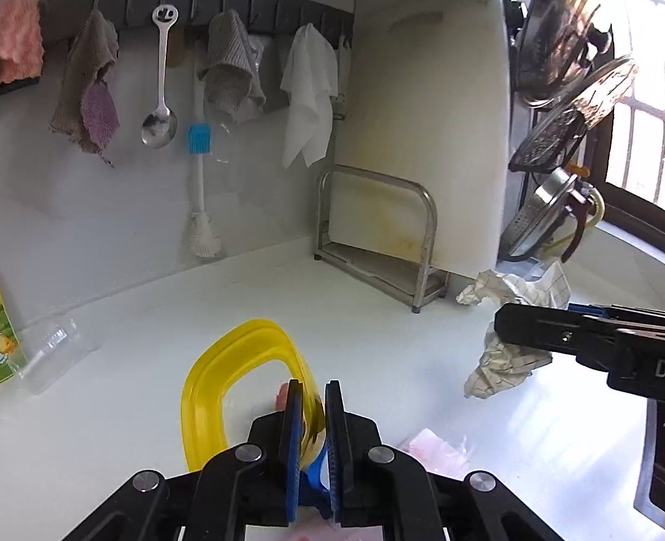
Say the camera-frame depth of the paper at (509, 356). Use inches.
It's roughly 5.5 in from the lens.
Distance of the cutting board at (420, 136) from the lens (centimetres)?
Roughly 38.8 cm from the viewpoint.
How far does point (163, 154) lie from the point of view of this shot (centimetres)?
35.1 cm.
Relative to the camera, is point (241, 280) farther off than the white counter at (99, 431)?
yes
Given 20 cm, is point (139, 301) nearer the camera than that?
no
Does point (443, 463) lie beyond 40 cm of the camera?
no
